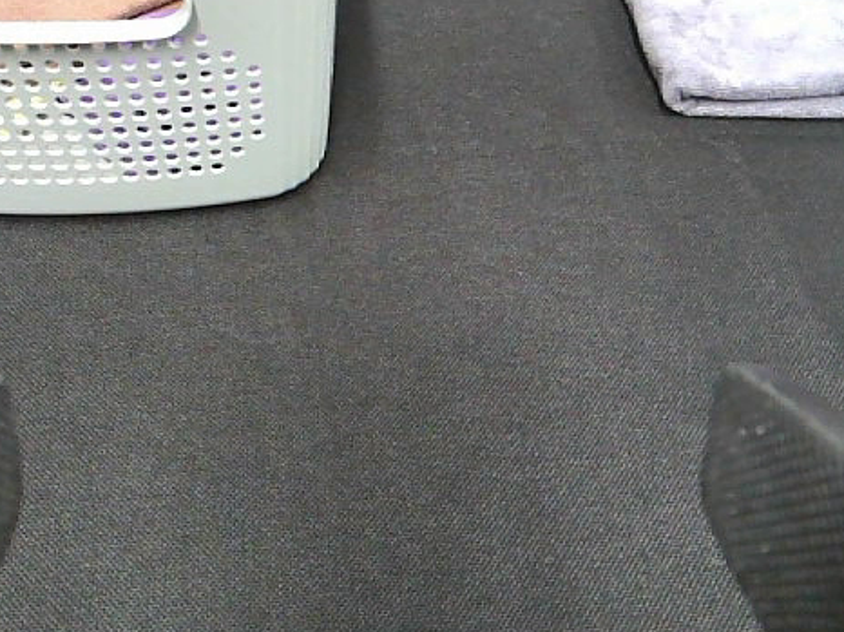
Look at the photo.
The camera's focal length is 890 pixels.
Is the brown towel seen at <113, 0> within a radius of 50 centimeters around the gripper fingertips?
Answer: Yep
